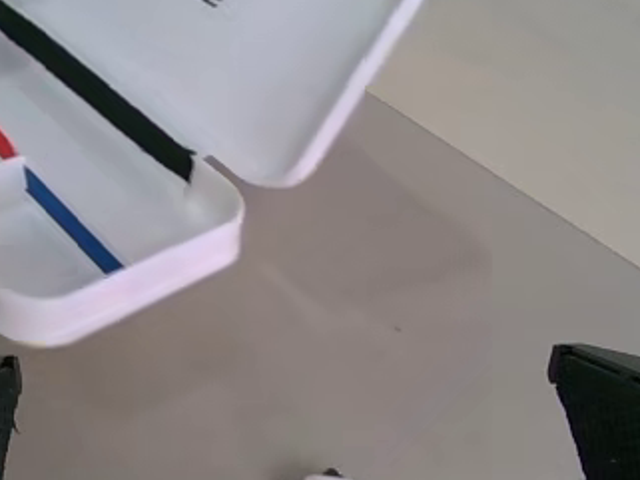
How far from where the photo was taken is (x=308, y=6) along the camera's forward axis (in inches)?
10.41

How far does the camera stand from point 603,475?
9.3 cm

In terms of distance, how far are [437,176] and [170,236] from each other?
148 millimetres

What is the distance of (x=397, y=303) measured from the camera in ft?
0.996

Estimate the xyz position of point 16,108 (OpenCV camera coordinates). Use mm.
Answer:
(-124, -54, 315)

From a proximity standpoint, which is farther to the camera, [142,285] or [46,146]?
[46,146]

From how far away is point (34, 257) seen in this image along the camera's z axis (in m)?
0.262

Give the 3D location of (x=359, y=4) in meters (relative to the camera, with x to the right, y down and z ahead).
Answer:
(0.012, -0.073, 0.256)

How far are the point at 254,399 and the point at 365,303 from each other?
67 mm

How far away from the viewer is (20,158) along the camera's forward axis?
0.284 meters

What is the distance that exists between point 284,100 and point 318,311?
0.077m

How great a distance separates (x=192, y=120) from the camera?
280 mm

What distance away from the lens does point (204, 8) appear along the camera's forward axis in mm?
282

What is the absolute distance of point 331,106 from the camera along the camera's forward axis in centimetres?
25.6

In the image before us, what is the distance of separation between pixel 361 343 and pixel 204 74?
0.111 meters

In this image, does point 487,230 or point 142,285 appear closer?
point 142,285

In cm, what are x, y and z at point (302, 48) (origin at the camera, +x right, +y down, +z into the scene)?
(-0.6, -6.2, 26.4)

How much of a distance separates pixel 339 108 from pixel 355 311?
0.079 meters

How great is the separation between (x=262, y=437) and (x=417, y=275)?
0.356 feet

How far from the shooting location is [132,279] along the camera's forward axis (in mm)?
236
